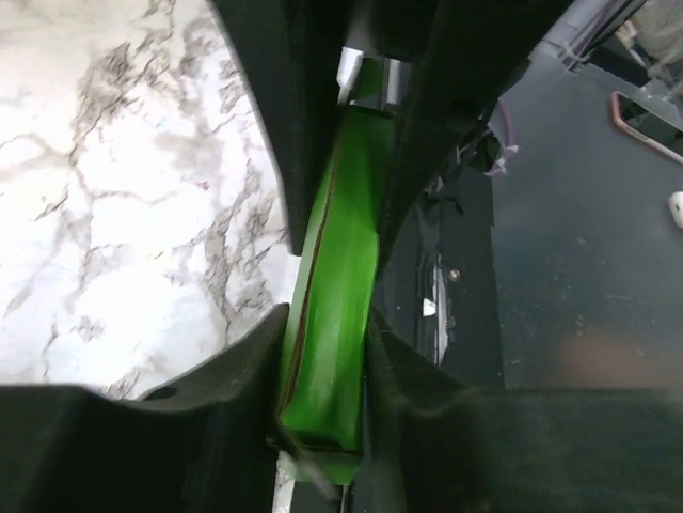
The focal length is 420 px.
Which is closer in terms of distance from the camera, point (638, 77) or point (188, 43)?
point (188, 43)

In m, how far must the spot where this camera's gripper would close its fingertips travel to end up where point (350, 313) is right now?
0.032

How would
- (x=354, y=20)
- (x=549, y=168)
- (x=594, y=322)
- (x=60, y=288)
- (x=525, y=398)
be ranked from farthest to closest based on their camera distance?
(x=549, y=168) → (x=594, y=322) → (x=60, y=288) → (x=354, y=20) → (x=525, y=398)

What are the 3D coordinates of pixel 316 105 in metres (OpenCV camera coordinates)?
(-0.008, -0.044, 0.116)

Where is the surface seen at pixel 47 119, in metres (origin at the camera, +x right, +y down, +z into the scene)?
(-0.214, -0.102, 0.297)

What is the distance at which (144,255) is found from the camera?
280mm

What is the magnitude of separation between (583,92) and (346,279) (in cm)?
67.3

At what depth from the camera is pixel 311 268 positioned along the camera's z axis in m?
0.123

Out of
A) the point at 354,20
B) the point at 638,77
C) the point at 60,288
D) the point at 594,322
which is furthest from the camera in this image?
the point at 638,77

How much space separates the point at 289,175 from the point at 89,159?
24.0 centimetres

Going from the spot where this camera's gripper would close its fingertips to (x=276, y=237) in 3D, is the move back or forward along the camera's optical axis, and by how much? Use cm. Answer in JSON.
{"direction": "forward", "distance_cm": 17.5}

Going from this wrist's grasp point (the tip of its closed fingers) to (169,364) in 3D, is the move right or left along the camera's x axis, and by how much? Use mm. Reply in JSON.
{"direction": "left", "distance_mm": 102}

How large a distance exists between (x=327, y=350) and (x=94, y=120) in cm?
30.0

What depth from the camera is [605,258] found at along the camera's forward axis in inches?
18.31

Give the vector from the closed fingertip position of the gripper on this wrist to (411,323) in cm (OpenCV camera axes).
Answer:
(6.0, 3.1, 18.7)

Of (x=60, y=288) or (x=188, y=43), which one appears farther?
(x=188, y=43)

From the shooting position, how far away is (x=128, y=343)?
253mm

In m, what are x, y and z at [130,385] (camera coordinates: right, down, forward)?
(-0.125, 0.072, 0.244)

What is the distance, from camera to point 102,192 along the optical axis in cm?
28.9

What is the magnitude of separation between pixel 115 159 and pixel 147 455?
1.022 feet

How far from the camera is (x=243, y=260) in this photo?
30.6cm

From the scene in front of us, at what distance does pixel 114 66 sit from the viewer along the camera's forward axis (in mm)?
339

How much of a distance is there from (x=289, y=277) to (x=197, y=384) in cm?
23.5

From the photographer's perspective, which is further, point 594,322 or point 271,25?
point 594,322

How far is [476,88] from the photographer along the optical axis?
89 millimetres

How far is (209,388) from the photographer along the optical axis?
76 mm

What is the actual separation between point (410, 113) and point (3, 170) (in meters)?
0.294
